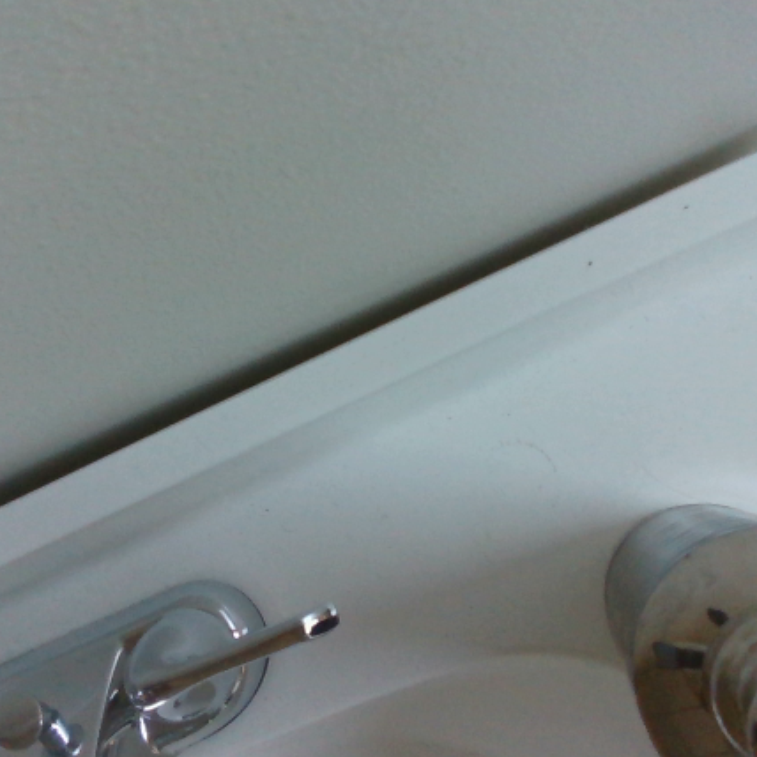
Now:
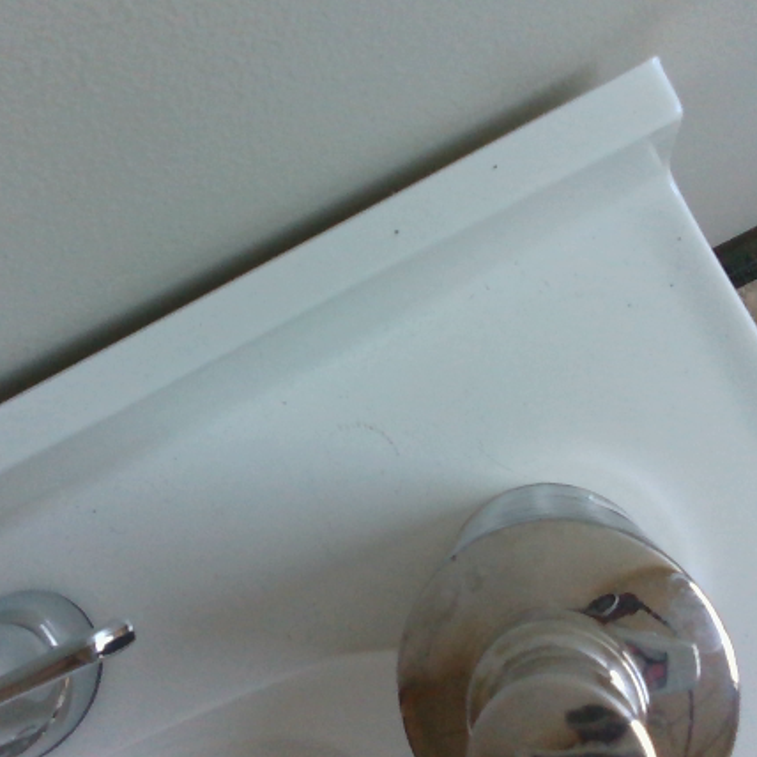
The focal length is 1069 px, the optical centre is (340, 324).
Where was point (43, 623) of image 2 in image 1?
[223, 610]
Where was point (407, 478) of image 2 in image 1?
[566, 493]
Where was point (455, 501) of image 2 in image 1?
[610, 516]
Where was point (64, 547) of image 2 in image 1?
[241, 541]
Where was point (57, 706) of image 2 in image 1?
[233, 690]
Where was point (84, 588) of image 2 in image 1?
[256, 580]
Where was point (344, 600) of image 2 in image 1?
[499, 605]
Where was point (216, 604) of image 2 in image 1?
[379, 602]
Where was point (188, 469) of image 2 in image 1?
[361, 474]
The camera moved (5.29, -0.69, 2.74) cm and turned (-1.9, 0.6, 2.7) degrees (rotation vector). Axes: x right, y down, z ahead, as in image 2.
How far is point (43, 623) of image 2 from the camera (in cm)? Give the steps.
Same point in image 1: (223, 610)
Lens distortion: small
Without the rotation = (223, 610) rotated by (1.9, -0.6, -2.7) degrees = (225, 578)
Shift in x = 225 - 43 = 182 px
Pixels from centre = 225 - 340 = -115 px
Depth = (focal length * move right - pixels from centre * move ahead) / shift = (1069 * 5.29 - (-115) * 2.74) / 182 = (5655.01 - (-315.1)) / 182 = 5970.11 / 182 = 32.8 cm
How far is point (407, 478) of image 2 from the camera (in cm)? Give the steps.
Same point in image 1: (566, 493)
Lens distortion: small
Without the rotation = (566, 493) rotated by (1.9, -0.6, -2.7) degrees = (560, 446)
Shift in x = 560 - 407 = 153 px
Pixels from centre = 560 - 340 = 220 px
Depth = (focal length * move right - pixels from centre * move ahead) / shift = (1069 * 5.29 - 220 * 2.74) / 153 = (5655.01 - 602.8) / 153 = 5052.21 / 153 = 33.0 cm
